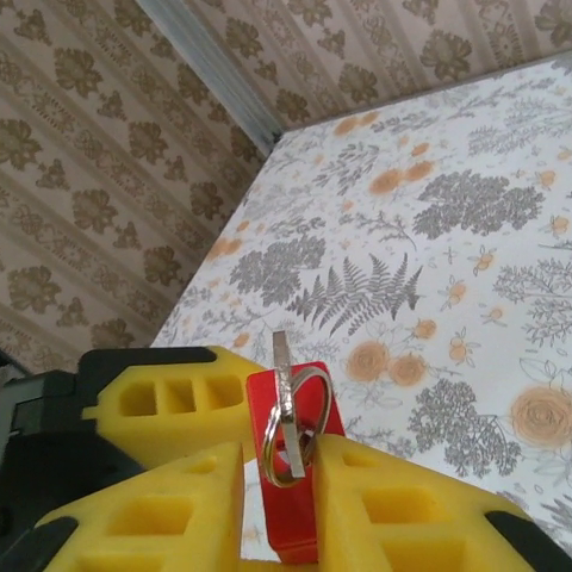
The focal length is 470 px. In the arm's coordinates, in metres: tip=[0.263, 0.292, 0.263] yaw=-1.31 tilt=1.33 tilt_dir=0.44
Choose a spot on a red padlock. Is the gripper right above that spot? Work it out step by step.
Red padlock: at (290, 515)
Spot straight below the gripper: (283, 466)
Gap right in the image ≈ -0.002 m
Gap up in the image ≈ -0.009 m
Image right, in the arm's axes = (cos(yaw), sin(yaw)) = (cos(-1.31), sin(-1.31)) = (0.258, -0.966)
Image up, in the arm's axes = (-sin(yaw), cos(yaw)) = (0.966, 0.258)
Move = gap right * image right + gap up * image up = -0.002 * (0.258, -0.966) + (-0.009) * (0.966, 0.258) = (-0.009, 0.000) m
New position = tip + move = (0.263, 0.292) + (-0.009, 0.000) = (0.254, 0.292) m
Distance to move = sqrt((-0.009)^2 + 0.000^2) = 0.009 m
Lined up (within 0.02 m)? 0.009 < 0.02, so yes
